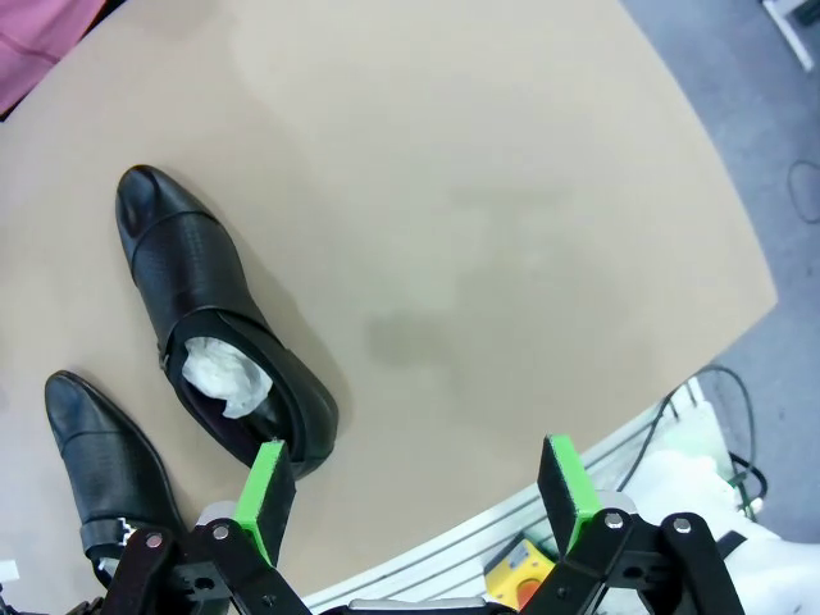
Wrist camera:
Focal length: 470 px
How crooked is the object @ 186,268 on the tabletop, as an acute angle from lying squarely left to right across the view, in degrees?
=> 57
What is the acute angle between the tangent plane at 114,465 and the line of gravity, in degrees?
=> 43
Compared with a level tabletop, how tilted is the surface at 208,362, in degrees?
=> 34
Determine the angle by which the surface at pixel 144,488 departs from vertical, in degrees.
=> 19
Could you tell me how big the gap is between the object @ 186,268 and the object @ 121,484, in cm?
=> 9.7
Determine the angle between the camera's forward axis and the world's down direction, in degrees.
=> 4
